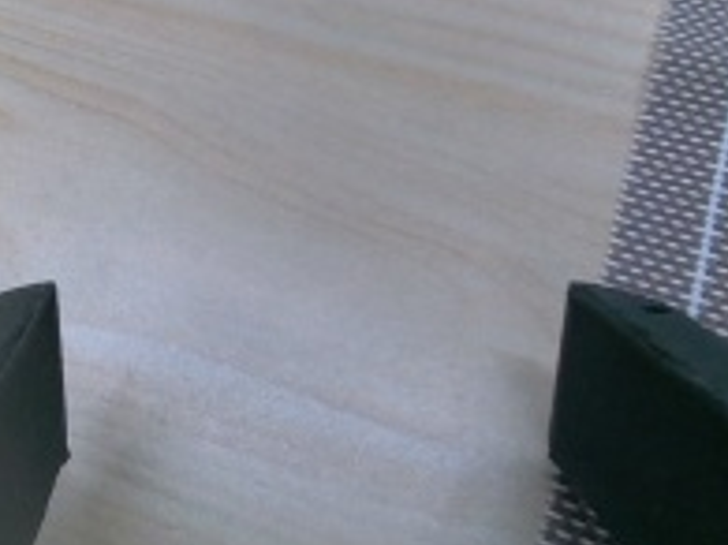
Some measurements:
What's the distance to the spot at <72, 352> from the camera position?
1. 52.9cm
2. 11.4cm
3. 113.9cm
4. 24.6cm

2. 11.4cm

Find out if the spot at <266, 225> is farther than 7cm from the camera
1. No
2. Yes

2. Yes

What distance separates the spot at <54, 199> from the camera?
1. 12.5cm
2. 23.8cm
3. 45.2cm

1. 12.5cm

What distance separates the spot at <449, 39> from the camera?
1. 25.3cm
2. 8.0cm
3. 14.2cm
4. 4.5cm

3. 14.2cm

